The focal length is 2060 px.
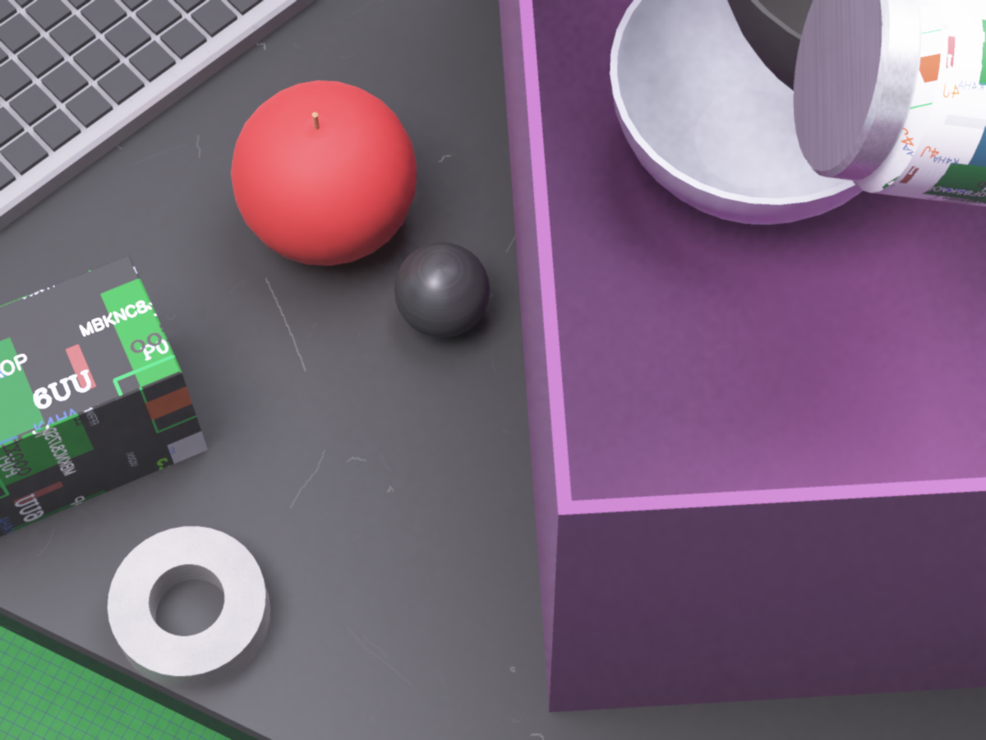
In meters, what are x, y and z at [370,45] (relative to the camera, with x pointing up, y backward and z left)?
(0.158, -1.006, 0.060)

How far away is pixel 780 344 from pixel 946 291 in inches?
3.21

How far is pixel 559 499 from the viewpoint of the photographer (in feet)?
2.177

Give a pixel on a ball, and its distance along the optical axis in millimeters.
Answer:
[441, 289], 901 millimeters

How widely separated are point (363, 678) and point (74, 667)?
806 mm

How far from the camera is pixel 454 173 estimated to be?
0.974 metres

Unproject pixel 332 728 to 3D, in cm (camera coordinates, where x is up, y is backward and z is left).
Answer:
(-14.9, -85.7, 6.7)

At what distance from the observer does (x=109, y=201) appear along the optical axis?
3.180 ft

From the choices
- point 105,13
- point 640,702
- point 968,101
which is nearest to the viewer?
point 968,101

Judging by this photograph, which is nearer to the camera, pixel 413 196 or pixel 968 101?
pixel 968 101

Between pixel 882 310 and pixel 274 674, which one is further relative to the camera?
pixel 882 310

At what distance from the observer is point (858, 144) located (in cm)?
72.6

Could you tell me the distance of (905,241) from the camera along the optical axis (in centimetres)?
95.2

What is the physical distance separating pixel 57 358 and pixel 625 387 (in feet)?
0.821

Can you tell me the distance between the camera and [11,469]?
848 millimetres

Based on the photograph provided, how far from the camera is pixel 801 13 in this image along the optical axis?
0.919 meters

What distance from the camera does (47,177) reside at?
3.150 feet

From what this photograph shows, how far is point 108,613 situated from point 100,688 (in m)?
0.777
